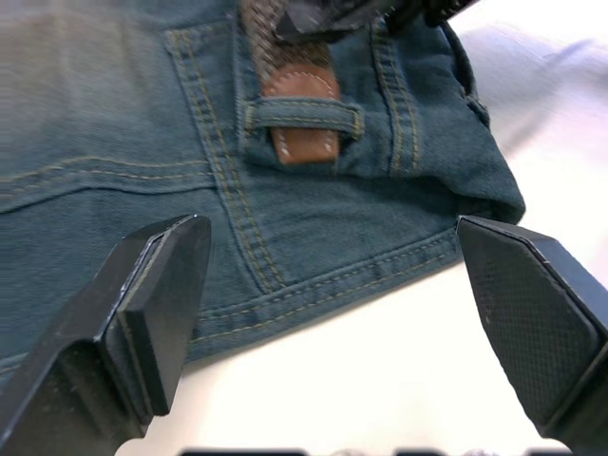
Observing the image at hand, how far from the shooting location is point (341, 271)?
16.1 centimetres

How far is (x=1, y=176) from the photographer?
0.132 m

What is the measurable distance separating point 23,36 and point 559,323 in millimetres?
216

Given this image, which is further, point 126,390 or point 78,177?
point 78,177

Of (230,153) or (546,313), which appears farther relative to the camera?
(230,153)

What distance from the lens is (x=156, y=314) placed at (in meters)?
0.063

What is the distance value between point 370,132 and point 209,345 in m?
0.107

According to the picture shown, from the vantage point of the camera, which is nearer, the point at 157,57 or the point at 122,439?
the point at 122,439

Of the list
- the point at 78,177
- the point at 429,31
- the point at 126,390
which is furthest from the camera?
the point at 429,31

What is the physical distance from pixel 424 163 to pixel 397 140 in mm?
15

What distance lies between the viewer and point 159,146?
0.153 metres

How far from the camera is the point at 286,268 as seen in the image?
156 millimetres

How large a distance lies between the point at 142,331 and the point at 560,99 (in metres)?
0.318

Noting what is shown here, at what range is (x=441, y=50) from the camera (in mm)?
192

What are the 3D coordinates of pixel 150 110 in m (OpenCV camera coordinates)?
(-0.065, -0.050, 0.158)

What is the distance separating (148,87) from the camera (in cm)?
16.3

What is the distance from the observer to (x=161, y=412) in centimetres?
6.9

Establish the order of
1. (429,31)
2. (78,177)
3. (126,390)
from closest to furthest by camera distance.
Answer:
(126,390) < (78,177) < (429,31)

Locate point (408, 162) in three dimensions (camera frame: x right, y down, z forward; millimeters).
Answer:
(44, -27, 158)

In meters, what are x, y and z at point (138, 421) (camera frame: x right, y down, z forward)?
(-0.029, 0.034, 0.066)

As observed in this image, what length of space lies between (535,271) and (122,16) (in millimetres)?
200

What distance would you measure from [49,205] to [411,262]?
0.475 ft

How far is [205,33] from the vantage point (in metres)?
0.173
